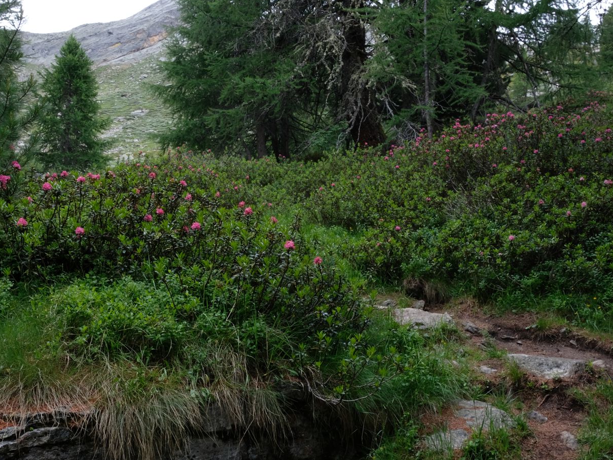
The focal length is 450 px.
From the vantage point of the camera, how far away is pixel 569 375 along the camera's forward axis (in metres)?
3.67

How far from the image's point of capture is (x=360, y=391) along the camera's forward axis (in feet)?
10.5

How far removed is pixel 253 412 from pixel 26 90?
3.65 metres

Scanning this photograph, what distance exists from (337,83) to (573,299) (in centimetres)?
872

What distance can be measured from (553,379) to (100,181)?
4694 millimetres

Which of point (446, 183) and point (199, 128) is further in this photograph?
point (199, 128)

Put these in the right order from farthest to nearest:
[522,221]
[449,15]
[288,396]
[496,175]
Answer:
[449,15] → [496,175] → [522,221] → [288,396]

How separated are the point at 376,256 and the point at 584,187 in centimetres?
279

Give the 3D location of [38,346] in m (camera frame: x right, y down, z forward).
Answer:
(-1.69, 0.73, 2.76)

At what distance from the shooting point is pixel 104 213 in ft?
12.8

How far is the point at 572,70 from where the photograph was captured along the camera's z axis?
10.6 meters

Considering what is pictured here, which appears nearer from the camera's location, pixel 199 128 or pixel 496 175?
pixel 496 175

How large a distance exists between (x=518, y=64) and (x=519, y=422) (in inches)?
439

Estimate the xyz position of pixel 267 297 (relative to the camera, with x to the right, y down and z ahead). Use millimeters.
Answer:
(-293, 506, 3356)

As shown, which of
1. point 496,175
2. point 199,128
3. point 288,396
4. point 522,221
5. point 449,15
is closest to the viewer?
point 288,396

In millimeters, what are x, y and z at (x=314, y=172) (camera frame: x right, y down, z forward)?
(158, -1216, 9495)

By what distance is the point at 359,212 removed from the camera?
7021 millimetres

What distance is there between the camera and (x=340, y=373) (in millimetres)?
3124

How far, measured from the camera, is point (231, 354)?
2.99 meters

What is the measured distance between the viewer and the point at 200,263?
144 inches

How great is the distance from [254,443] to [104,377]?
1042mm

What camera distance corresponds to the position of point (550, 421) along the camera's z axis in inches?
130

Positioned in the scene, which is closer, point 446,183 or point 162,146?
point 446,183
